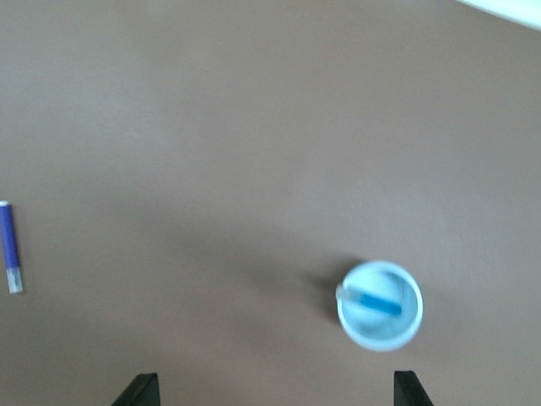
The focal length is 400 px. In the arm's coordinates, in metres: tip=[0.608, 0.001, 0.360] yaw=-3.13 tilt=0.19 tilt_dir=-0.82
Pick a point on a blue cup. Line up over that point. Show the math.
Blue cup: at (407, 326)
Where the gripper would land: (327, 283)
Gap right in the image ≈ 0.090 m
Gap up in the image ≈ -0.037 m
Image right, in the arm's axes = (cos(yaw), sin(yaw)) = (cos(-3.13), sin(-3.13)) = (-1.000, -0.012)
Image up, in the arm's axes = (-sin(yaw), cos(yaw)) = (0.012, -1.000)
Move = gap right · image right + gap up · image up = 0.090 · (-1.000, -0.012) + (-0.037) · (0.012, -1.000) = (-0.090, 0.036) m
New position = tip + move = (0.608, 0.001) + (-0.090, 0.036) = (0.518, 0.037) m
Distance to move = √((-0.090)² + 0.036²) = 0.097 m
Already lined up (within 0.02 m)? 0.097 ≥ 0.02, so no
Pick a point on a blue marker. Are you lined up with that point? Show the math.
Blue marker: at (374, 302)
Where the gripper would land: (327, 283)
Gap right in the image ≈ 0.059 m
Gap up in the image ≈ -0.022 m
Image right, in the arm's axes = (cos(yaw), sin(yaw)) = (cos(-3.13), sin(-3.13)) = (-1.000, -0.012)
Image up, in the arm's axes = (-sin(yaw), cos(yaw)) = (0.012, -1.000)
Move = gap right · image right + gap up · image up = 0.059 · (-1.000, -0.012) + (-0.022) · (0.012, -1.000) = (-0.059, 0.021) m
New position = tip + move = (0.608, 0.001) + (-0.059, 0.021) = (0.549, 0.022) m
Distance to move = √((-0.059)² + 0.021²) = 0.063 m
Lined up (within 0.02 m)? 0.063 ≥ 0.02, so no
